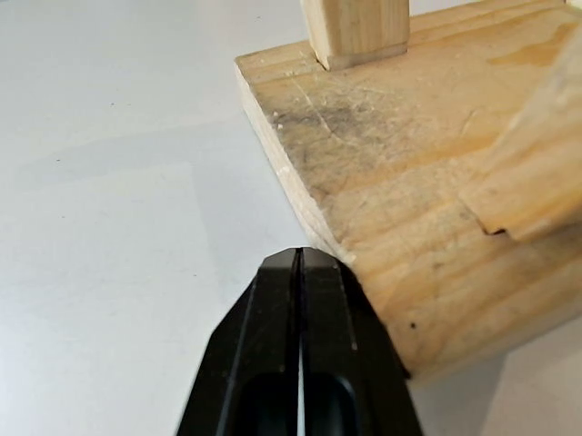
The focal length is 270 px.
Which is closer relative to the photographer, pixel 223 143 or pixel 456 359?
pixel 456 359

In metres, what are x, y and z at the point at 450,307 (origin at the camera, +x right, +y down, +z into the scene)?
(0.039, 0.018, 0.069)

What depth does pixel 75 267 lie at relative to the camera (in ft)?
0.371

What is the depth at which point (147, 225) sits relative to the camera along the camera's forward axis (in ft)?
0.401

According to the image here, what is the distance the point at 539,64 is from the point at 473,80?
0.038m

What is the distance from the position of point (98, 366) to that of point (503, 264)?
0.129 metres

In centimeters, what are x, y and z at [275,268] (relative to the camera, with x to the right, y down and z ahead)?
(-0.6, 0.9, 7.9)

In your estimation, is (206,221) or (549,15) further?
(549,15)

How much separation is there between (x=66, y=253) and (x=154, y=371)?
6.7 cm

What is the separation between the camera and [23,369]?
0.302 ft

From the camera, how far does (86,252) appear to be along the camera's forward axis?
116 mm

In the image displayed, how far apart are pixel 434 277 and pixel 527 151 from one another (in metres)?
0.048

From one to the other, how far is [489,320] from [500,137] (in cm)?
6.2

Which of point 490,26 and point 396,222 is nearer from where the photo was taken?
point 396,222

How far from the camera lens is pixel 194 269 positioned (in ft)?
0.362

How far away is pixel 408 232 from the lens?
0.266ft

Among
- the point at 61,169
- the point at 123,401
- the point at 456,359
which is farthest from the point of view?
the point at 61,169

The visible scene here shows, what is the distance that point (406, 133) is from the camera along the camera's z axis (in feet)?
0.339

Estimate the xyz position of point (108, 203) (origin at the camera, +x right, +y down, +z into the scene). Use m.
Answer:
(-0.089, -0.016, 0.130)

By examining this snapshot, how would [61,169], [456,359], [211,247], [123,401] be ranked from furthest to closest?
[61,169], [211,247], [123,401], [456,359]

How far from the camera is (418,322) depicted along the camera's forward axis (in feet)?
0.221

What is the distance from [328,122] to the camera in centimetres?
11.0

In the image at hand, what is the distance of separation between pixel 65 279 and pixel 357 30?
168 millimetres
